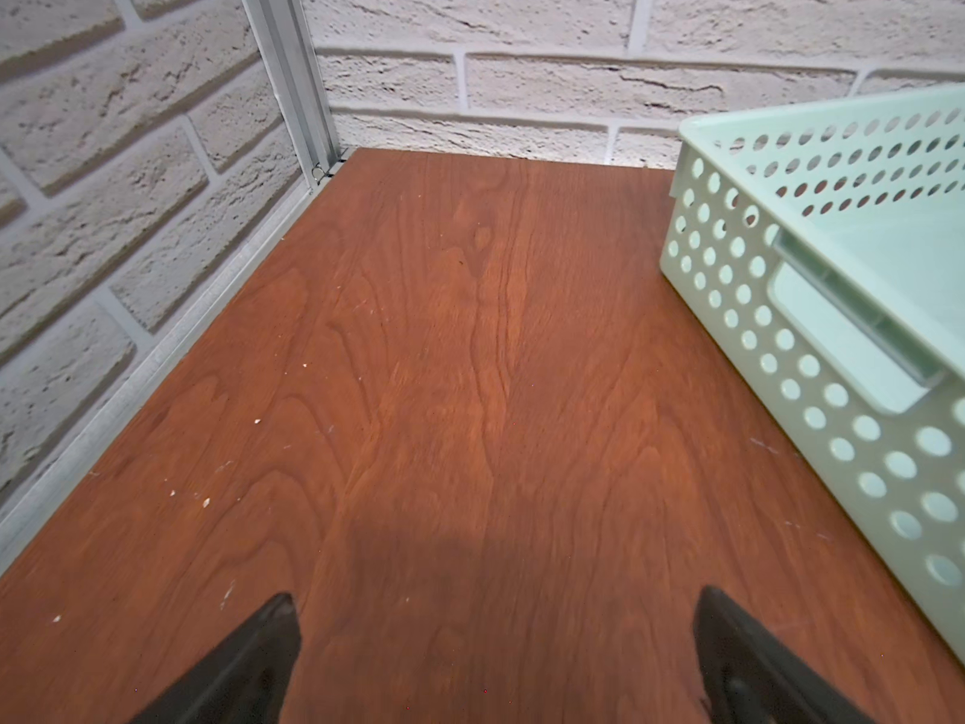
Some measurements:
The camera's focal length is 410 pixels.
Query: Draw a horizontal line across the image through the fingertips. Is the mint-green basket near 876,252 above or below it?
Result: above
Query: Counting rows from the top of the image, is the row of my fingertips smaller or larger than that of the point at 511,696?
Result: smaller
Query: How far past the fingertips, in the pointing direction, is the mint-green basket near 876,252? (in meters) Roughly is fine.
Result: 0.21 meters
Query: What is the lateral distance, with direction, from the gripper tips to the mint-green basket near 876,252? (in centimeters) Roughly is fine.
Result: 25 centimeters right
